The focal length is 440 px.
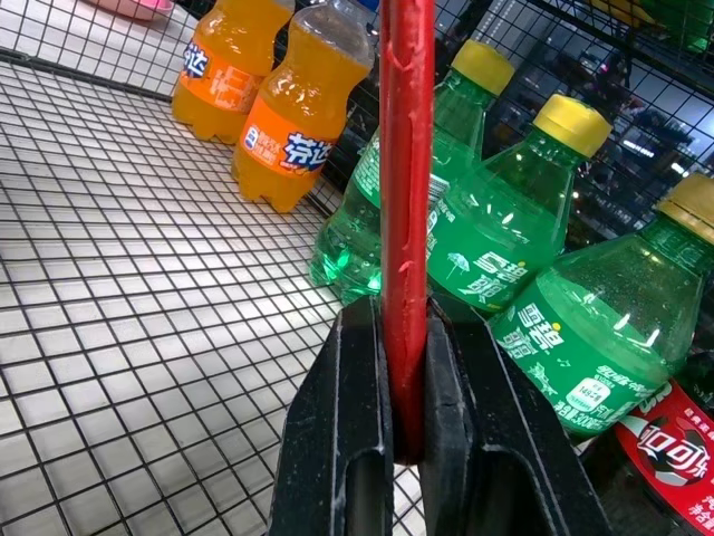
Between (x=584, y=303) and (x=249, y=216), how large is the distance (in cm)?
21.1

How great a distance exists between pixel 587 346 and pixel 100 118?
313 millimetres

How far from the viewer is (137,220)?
23.2 centimetres

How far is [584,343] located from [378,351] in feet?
0.411

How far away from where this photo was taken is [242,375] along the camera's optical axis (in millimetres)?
189

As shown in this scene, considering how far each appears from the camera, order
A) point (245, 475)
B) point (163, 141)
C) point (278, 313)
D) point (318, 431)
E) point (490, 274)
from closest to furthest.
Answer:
point (318, 431) → point (245, 475) → point (490, 274) → point (278, 313) → point (163, 141)

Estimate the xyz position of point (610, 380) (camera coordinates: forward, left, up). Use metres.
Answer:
(0.162, -0.096, -0.041)

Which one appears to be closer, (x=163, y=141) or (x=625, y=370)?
(x=625, y=370)

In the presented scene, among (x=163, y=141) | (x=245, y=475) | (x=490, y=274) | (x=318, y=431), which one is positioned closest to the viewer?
(x=318, y=431)

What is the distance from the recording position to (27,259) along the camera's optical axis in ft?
0.578

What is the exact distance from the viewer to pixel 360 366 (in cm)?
6.7

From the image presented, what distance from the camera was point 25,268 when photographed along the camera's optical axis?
0.172 metres

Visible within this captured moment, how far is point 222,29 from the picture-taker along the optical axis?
308mm

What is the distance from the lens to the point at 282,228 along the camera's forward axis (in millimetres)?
310

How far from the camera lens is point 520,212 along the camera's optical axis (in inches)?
7.73

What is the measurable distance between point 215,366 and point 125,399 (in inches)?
1.56

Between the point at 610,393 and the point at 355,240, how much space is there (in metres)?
0.146

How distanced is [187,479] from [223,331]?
0.074 metres

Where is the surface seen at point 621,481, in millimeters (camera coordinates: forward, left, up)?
(168, -104, -82)

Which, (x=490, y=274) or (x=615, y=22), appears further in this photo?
(x=615, y=22)

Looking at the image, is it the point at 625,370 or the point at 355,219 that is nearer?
the point at 625,370

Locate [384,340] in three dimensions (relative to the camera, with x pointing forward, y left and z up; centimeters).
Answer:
(7.1, -0.5, -1.1)

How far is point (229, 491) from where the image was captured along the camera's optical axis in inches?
5.73
